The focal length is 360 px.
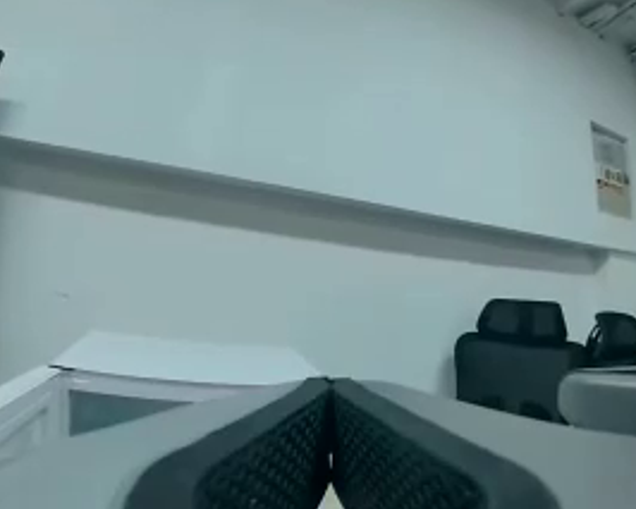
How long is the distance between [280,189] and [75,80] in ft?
2.699

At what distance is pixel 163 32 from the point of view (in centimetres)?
109.2

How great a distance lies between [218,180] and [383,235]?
0.668m

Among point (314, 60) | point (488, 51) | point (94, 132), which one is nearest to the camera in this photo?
point (94, 132)

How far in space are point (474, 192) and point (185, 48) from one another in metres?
1.251

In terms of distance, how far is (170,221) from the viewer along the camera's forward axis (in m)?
1.228

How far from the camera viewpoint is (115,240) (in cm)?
117.9

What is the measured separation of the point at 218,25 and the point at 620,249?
2306 millimetres

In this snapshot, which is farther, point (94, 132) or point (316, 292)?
point (316, 292)

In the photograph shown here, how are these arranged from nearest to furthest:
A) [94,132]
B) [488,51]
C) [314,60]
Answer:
[94,132]
[314,60]
[488,51]

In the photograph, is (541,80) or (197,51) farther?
(541,80)

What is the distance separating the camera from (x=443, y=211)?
134.2 cm

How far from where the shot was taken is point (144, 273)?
120.1 cm

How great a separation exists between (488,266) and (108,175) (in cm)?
160.1

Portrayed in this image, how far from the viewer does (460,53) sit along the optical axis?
1434 mm

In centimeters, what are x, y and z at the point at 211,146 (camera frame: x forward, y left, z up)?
(113.0, 35.5, 35.1)

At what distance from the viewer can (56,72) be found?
0.991 m

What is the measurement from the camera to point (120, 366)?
50.1 centimetres

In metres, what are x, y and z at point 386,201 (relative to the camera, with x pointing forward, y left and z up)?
(1.281, -0.247, 0.189)

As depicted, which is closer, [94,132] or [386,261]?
[94,132]

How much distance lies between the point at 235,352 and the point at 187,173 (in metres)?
0.697

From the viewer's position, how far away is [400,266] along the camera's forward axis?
1.430m

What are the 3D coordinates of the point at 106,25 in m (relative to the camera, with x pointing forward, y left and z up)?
(1.037, 0.779, 0.809)
